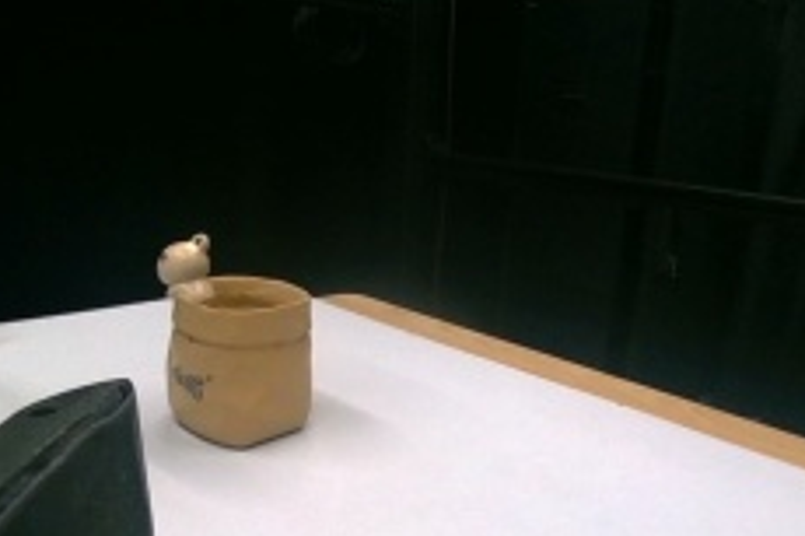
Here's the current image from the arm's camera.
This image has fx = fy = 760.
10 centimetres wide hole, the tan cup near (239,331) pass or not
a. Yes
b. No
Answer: a
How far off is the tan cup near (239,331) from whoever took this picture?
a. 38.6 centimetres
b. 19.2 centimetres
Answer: a
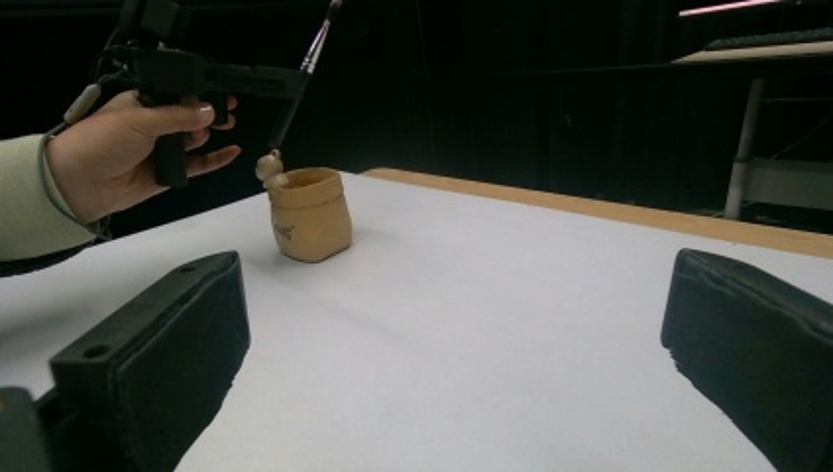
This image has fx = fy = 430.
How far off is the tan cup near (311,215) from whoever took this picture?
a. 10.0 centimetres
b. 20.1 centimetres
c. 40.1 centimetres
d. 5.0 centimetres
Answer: c
